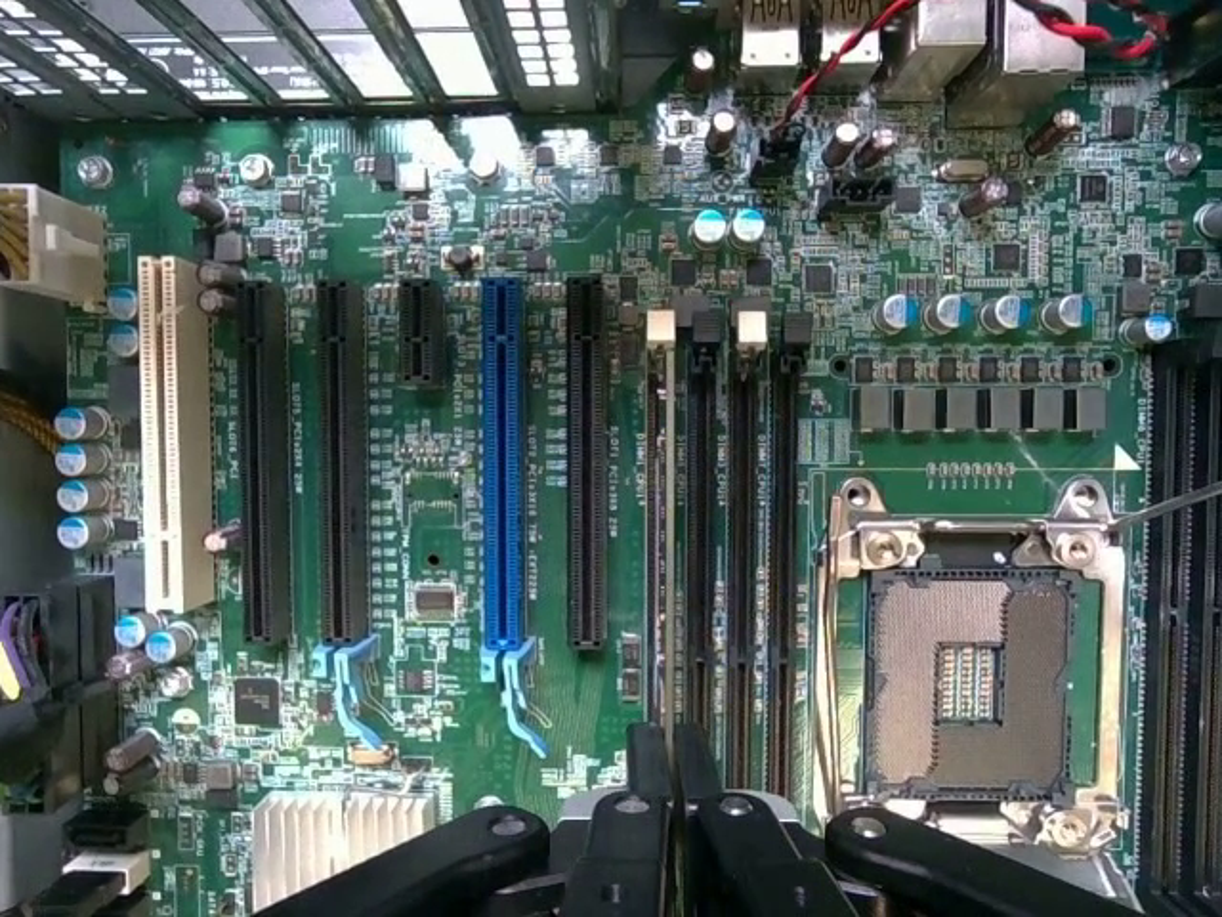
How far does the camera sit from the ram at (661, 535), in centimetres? Roughly 19.1cm.
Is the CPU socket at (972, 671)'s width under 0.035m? No.
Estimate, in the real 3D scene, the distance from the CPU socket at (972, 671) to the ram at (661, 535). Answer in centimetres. Roughly 8.6cm.
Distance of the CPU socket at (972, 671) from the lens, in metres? Roughly 0.188m.
